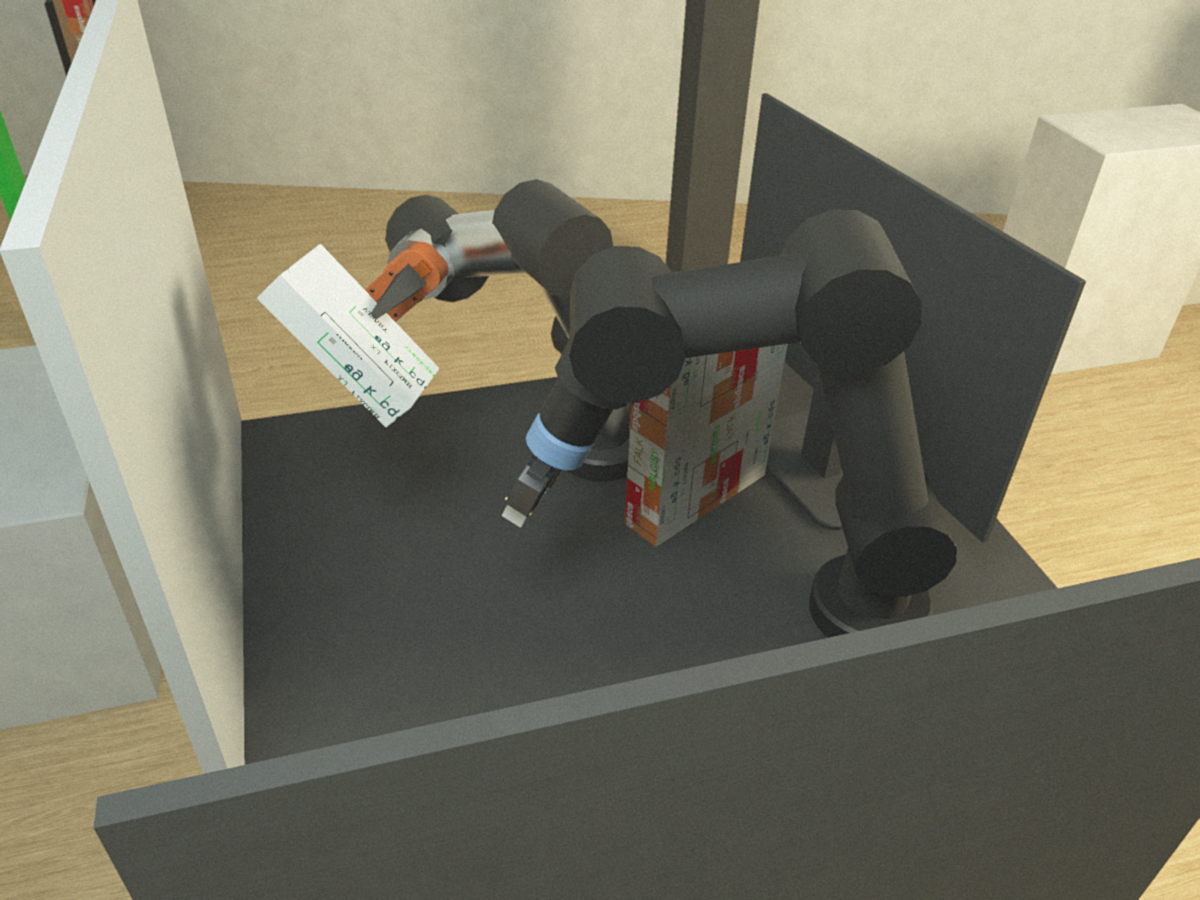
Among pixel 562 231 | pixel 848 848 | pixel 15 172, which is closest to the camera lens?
pixel 848 848

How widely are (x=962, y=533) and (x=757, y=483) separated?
0.26m

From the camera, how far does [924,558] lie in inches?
39.07

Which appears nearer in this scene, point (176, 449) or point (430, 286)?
point (176, 449)

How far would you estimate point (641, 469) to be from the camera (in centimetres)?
115.5

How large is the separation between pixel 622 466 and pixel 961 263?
1.589 ft

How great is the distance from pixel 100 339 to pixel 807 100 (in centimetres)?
306.5

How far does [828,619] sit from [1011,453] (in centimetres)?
25.9

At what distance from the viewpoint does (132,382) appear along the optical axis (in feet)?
2.39

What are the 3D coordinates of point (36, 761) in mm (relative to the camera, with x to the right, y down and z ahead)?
(-977, 540, 1709)

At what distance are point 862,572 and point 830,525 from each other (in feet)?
0.74

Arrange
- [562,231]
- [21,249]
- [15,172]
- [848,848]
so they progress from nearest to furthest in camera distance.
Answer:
1. [21,249]
2. [848,848]
3. [562,231]
4. [15,172]

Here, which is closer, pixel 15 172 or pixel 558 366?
pixel 558 366

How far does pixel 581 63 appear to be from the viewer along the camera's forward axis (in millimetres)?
3268

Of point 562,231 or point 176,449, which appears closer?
point 176,449

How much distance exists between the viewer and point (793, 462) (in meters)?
1.32

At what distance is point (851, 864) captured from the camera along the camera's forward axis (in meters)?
0.85

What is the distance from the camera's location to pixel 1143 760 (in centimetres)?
89.3

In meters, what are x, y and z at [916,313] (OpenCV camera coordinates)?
(0.261, -0.113, 0.813)

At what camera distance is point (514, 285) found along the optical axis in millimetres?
3049

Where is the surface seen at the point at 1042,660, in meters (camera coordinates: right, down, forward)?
(0.327, 0.156, 0.729)

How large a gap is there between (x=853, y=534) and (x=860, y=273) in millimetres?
324

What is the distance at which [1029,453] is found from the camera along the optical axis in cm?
246.3
